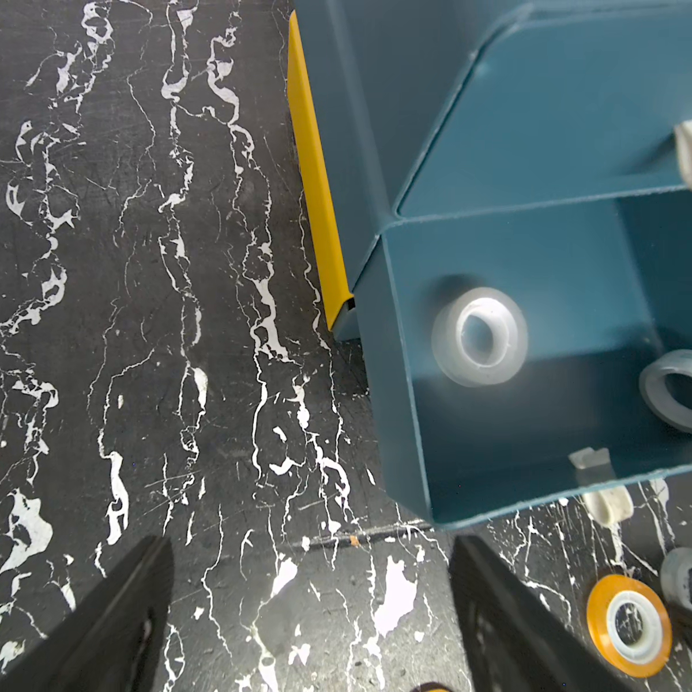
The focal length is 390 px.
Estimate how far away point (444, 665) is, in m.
0.245
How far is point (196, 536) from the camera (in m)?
0.247
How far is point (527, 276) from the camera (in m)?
0.231
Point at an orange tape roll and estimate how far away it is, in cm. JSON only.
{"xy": [640, 659], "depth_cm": 25.4}
